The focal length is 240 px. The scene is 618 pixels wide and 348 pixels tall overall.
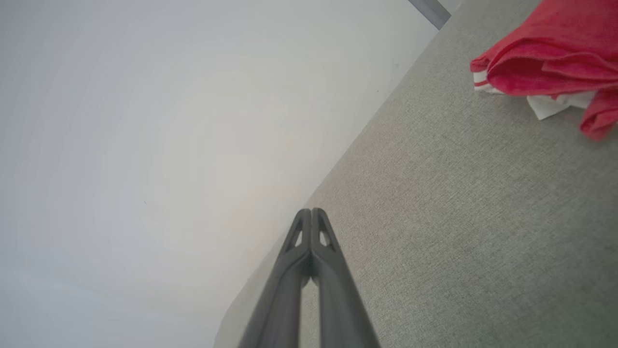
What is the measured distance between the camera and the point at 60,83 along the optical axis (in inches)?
17.57

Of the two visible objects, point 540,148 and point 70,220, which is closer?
point 540,148

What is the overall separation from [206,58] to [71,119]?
0.314 m

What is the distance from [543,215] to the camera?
13.0 centimetres

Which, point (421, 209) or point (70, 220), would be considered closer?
point (421, 209)

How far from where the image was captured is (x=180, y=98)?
1.656 ft

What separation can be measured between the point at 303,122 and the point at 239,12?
0.251 m

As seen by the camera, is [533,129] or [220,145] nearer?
[533,129]

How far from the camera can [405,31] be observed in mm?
496

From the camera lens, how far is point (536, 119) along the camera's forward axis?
0.154 metres

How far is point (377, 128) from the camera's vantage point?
13.30 inches

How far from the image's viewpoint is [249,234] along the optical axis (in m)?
0.660

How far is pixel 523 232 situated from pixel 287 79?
479 millimetres

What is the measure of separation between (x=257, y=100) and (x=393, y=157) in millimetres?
359

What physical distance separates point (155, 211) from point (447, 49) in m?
0.691

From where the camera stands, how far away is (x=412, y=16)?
0.484 metres

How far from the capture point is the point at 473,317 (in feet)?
0.455

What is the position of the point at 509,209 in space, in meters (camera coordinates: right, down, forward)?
(0.127, 0.022, 0.146)

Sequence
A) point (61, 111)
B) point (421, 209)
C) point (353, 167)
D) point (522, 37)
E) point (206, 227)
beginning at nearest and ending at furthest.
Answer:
point (522, 37) < point (421, 209) < point (353, 167) < point (61, 111) < point (206, 227)

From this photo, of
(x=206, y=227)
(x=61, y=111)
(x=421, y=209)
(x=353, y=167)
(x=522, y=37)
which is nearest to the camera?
(x=522, y=37)

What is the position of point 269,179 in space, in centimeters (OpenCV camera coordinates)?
(-9.6, 1.4, 59.4)

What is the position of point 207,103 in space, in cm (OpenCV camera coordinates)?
(-21.8, -15.3, 51.4)

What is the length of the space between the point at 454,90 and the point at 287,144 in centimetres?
38.5
